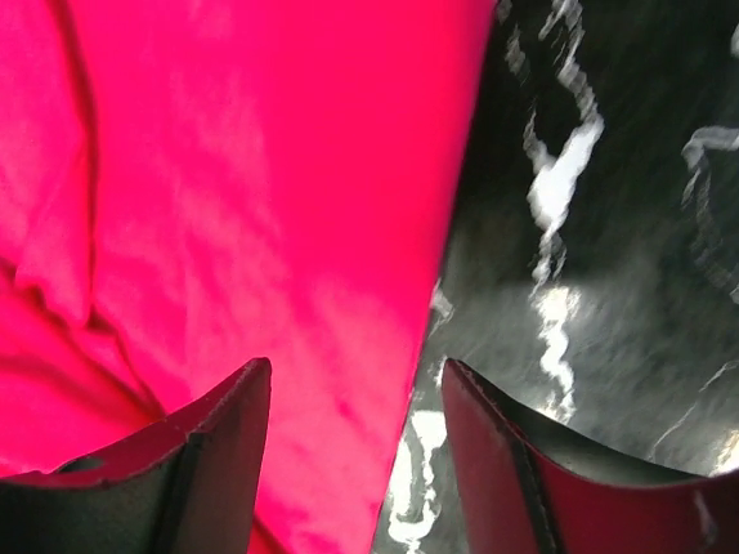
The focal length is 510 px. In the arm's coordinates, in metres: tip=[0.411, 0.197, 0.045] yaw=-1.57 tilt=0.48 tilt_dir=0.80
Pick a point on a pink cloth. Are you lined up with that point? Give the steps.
Pink cloth: pixel (202, 179)
Going straight down, the gripper lands at: (387, 315)
Gap right in the picture ≈ -0.065 m
Gap up in the picture ≈ 0.042 m
Picture right, in the arm's axes = (cos(yaw), sin(yaw)) = (cos(-1.57), sin(-1.57)) = (0.001, -1.000)
Picture up, in the arm's axes = (-sin(yaw), cos(yaw)) = (1.000, 0.001)
Move = gap right × picture right + gap up × picture up = -0.065 × (0.001, -1.000) + 0.042 × (1.000, 0.001) = (0.042, 0.065) m
Target = tip + move = (0.411, 0.197) + (0.042, 0.065) = (0.453, 0.262) m
Length of the move = √(0.042² + 0.065²) = 0.077 m
Lined up (within 0.02 m)? 0.077 ≥ 0.02, so no
